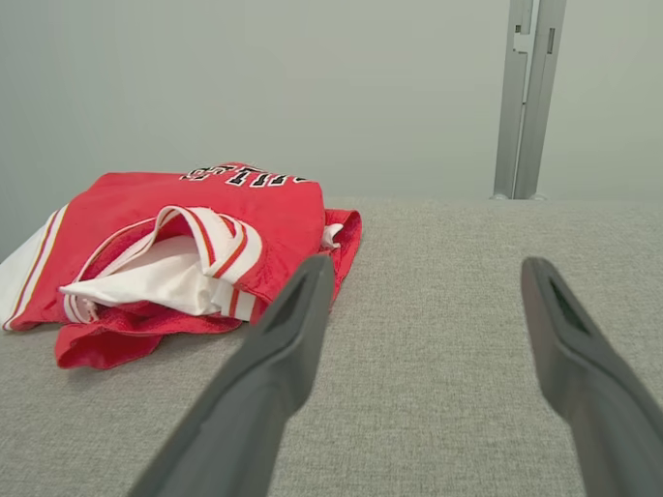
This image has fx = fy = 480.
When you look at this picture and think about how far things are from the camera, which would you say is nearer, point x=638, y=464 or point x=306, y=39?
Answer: point x=638, y=464
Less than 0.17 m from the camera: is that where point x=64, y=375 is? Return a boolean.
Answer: false
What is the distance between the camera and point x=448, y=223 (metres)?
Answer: 0.404 m
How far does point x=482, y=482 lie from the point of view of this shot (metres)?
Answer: 0.201 m
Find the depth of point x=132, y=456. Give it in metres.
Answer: 0.240 m
